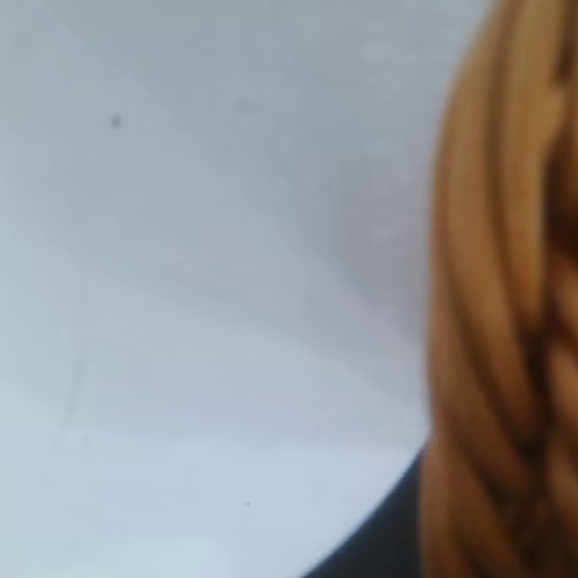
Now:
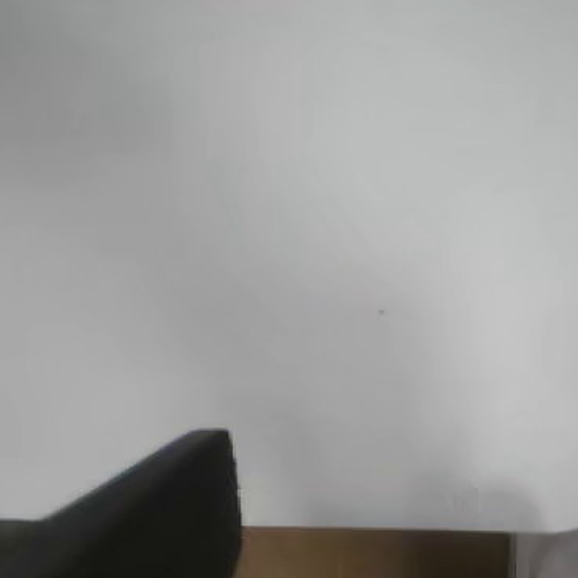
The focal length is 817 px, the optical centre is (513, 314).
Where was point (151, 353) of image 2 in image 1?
out of view
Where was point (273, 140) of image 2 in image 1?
out of view
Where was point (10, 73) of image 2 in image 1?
out of view
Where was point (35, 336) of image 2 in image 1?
out of view
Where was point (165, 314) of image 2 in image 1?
out of view
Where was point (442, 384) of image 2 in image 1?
out of view
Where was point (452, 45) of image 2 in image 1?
out of view
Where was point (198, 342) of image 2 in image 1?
out of view
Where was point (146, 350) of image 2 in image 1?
out of view
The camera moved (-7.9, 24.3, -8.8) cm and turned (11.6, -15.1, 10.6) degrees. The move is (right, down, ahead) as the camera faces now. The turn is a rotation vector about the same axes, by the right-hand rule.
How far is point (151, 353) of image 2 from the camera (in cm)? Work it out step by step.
Match in image 1: out of view, so can't triangulate
Depth by eye ≈ 30.9 cm
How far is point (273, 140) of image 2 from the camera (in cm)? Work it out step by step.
Match in image 1: out of view, so can't triangulate
Depth by eye ≈ 29.9 cm
